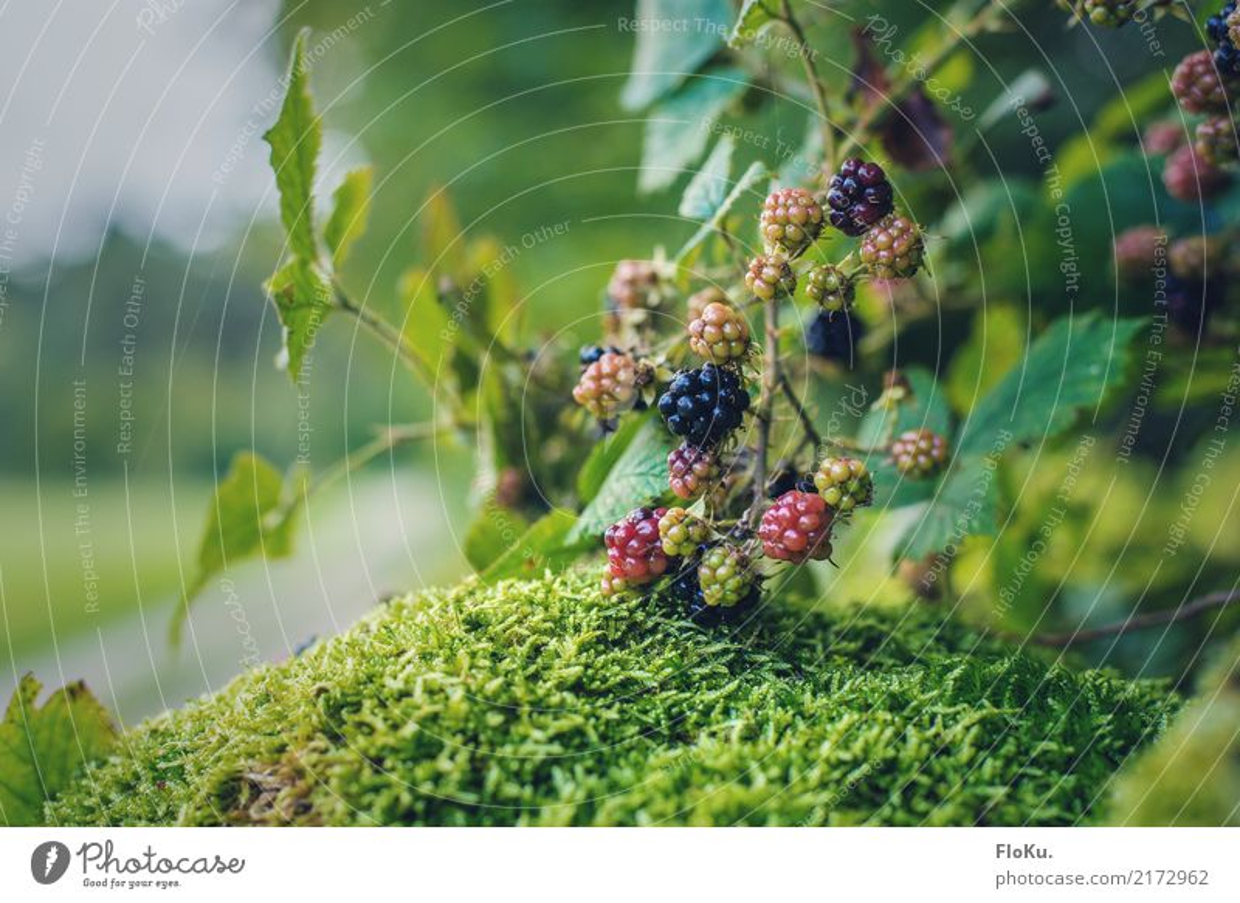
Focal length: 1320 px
What's the span of the green leaf at column 296, row 155 along its longest direction?
Answer: Roughly 5.1 cm
teleop here, will the ripe black blackberry at column 704, row 405 fit between the pads at 4 cm open? Reply YES or NO.
Answer: YES
How far off is the green leaf at column 296, row 155 from the ripe black blackberry at column 704, row 405?
Answer: Roughly 11.4 cm
